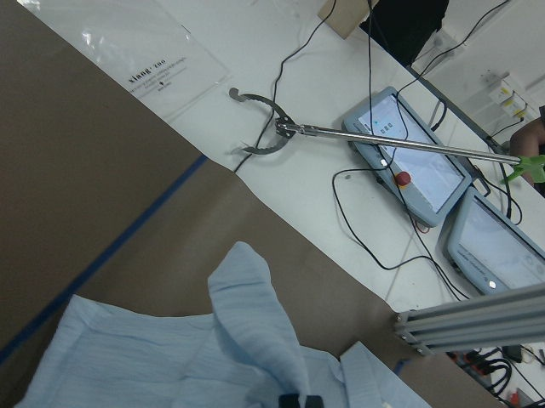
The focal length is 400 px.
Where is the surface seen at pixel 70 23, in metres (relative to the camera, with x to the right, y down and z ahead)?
(-0.328, -0.297, 0.639)

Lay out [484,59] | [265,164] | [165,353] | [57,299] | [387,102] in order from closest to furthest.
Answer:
[57,299]
[165,353]
[265,164]
[387,102]
[484,59]

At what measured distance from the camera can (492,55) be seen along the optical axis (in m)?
2.071

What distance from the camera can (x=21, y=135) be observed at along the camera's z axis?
441mm

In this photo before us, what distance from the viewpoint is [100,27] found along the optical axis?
66.3 centimetres

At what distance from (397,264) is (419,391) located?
0.263 metres

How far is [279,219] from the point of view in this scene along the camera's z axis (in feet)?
1.813

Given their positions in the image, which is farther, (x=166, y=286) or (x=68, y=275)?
(x=166, y=286)

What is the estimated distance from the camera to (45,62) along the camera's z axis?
19.24 inches

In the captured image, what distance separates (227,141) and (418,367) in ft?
1.525

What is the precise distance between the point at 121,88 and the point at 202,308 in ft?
1.001

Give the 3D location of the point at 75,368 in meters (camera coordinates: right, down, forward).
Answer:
(-0.190, 0.157, 0.380)

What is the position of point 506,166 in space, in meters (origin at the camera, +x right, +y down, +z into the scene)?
(0.621, -0.107, 1.053)

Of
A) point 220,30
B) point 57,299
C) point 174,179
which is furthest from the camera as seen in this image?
point 220,30

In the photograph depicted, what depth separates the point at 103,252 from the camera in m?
0.433

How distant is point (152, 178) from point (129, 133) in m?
0.067

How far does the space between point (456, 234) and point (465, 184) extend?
142 millimetres

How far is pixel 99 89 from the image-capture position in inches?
19.98

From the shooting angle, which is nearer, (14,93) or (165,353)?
(165,353)

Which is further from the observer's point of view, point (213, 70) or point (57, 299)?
point (213, 70)

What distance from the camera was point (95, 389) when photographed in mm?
381

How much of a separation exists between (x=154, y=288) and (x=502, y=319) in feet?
1.277

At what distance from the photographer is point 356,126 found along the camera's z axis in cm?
82.0
